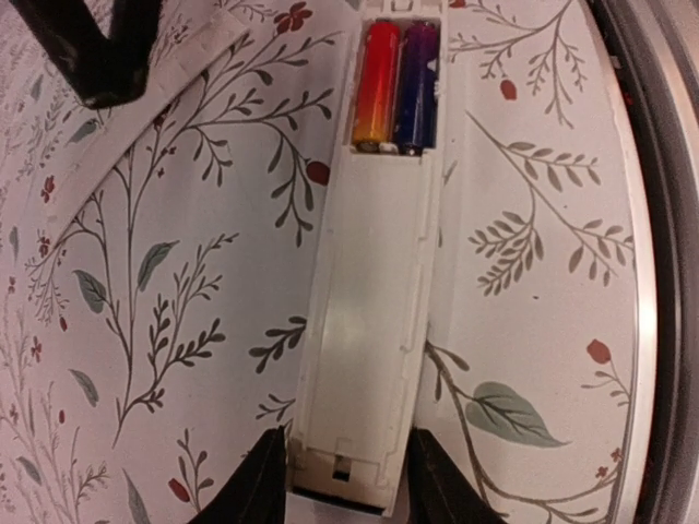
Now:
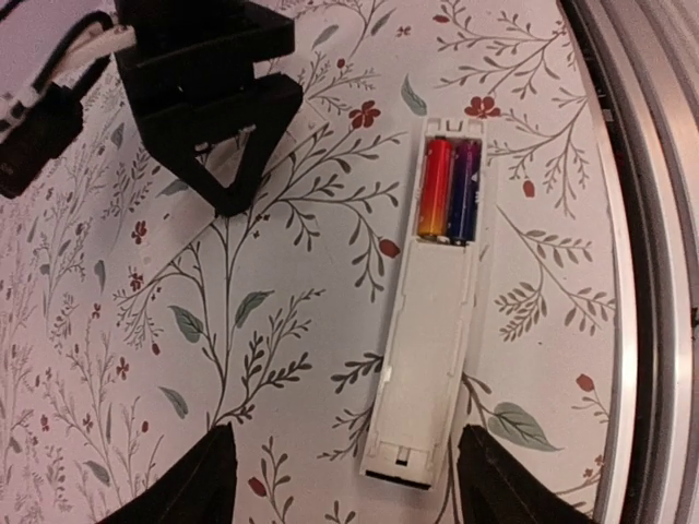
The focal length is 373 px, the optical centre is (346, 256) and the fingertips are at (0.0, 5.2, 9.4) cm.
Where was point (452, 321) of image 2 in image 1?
[406, 266]
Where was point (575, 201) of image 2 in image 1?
[571, 106]
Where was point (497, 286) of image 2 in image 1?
[472, 218]
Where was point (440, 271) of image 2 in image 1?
[386, 193]
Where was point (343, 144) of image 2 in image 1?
[265, 53]
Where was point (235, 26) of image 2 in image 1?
out of view
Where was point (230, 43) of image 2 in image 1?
out of view
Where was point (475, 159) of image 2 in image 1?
[432, 44]
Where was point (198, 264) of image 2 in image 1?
[100, 217]
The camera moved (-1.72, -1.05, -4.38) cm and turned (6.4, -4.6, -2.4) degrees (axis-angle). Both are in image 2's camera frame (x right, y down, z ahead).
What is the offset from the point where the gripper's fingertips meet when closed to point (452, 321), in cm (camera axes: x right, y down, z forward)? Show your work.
Same point in image 1: (406, 266)
Lens distortion: too large to triangulate
Estimated depth: about 12.7 cm
Right of the camera = (x - centre x) * depth / focal length = (452 - 346) * 12.7 / 373 = 3.6 cm
Down from the camera = (y - centre y) * depth / focal length = (321 - 256) * 12.7 / 373 = 2.2 cm
Offset = (right, down, depth) - fingertips = (3.6, 2.2, 12.7) - (0.0, 5.2, 9.4) = (3.6, -3.0, 3.3) cm
Between the fingers? no
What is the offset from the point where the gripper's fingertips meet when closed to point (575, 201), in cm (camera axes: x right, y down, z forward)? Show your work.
Same point in image 1: (571, 106)
Lens distortion: too large to triangulate
Estimated depth: about 14.3 cm
Right of the camera: about 10.1 cm
Down from the camera: about -2.5 cm
Offset = (right, down, depth) - fingertips = (10.1, -2.5, 14.3) - (0.0, 5.2, 9.4) = (10.1, -7.7, 4.9) cm
Between the fingers? no
